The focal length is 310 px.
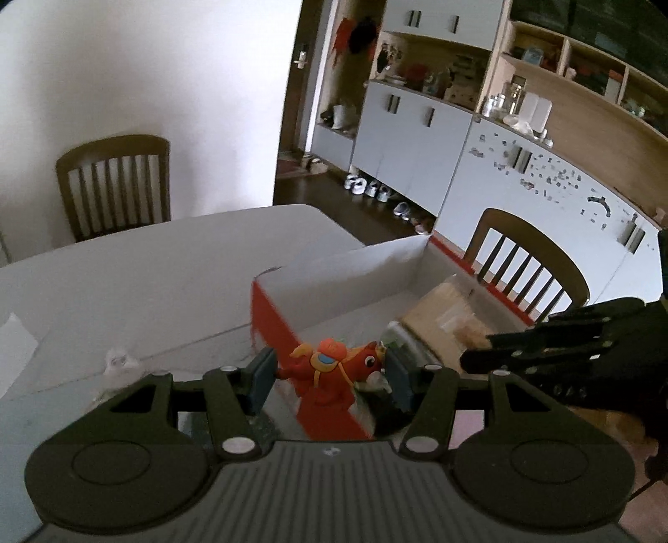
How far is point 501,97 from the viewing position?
1.593m

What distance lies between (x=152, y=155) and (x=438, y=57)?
2.270m

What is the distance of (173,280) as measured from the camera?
43.2cm

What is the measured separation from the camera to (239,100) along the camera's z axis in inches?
42.10

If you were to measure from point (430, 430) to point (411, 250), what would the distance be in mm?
400

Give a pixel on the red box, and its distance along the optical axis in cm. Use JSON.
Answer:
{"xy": [275, 317], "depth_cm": 28.2}

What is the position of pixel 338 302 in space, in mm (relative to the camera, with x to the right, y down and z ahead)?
(10, 32, 419)

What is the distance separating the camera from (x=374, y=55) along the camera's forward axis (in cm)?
206.1

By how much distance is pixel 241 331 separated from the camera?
38.9 cm

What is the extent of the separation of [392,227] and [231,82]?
1.619m

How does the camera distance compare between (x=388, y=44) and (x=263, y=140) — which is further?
(x=388, y=44)

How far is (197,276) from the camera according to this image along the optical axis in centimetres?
44.9

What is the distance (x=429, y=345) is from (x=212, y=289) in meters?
0.308

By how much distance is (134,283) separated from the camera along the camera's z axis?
408 millimetres

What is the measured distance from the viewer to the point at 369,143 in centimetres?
243.6

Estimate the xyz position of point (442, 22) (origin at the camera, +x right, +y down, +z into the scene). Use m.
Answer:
(0.766, -1.756, 1.505)

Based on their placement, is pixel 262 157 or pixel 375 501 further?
pixel 262 157

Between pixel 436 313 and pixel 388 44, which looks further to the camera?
pixel 388 44

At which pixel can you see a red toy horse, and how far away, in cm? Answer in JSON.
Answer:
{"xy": [334, 363], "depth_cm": 15.1}
